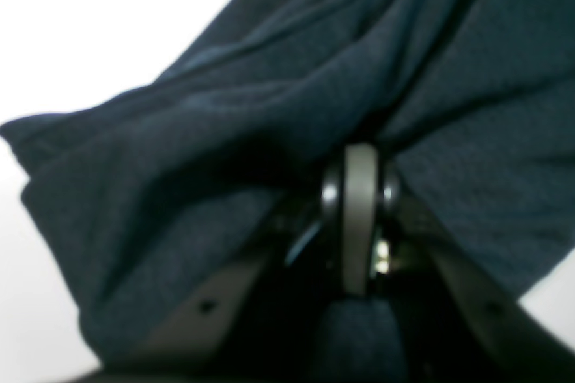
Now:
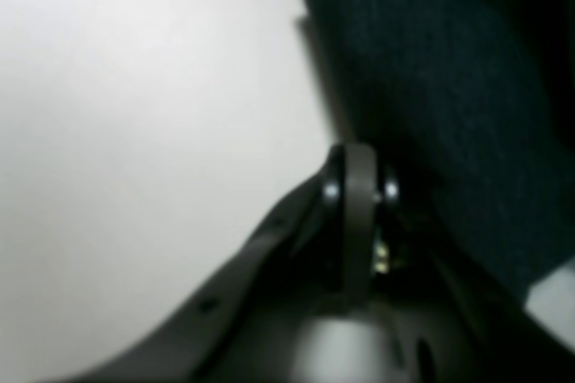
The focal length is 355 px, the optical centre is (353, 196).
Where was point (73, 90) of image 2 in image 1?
out of view
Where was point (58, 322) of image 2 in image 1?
out of view
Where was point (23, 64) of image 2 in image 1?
out of view
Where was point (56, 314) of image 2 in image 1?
out of view
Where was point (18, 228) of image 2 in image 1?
out of view
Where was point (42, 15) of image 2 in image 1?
out of view
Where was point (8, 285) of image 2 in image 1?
out of view
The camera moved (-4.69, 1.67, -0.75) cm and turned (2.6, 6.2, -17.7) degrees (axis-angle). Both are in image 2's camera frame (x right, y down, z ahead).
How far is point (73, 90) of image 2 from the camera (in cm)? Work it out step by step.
Match in image 1: out of view, so can't triangulate
Depth ≈ 8.8 cm
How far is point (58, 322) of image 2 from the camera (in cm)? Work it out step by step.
Match in image 1: out of view, so can't triangulate
Depth ≈ 8.8 cm
